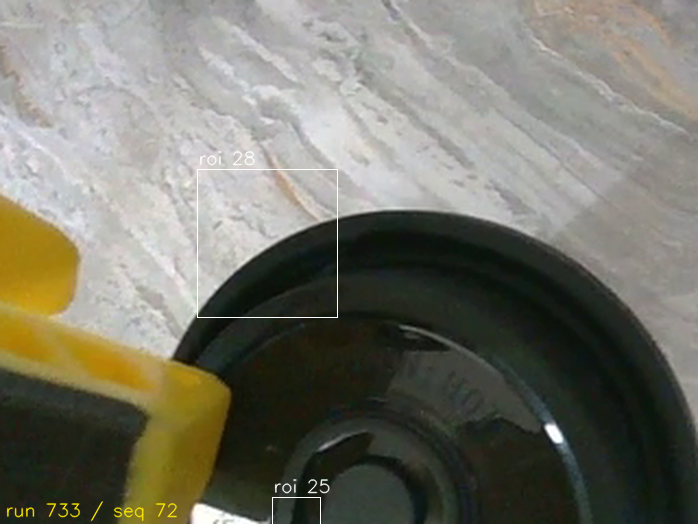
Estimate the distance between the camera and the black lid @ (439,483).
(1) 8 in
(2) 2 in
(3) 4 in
3
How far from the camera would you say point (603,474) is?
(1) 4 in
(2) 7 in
1
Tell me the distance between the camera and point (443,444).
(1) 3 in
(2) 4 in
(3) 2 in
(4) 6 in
2
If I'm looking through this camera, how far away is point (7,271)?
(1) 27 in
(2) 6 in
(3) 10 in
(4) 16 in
2
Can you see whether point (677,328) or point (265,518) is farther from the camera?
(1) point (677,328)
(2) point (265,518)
1
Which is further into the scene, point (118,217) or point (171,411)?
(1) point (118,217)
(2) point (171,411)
1
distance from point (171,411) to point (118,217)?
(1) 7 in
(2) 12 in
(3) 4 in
1
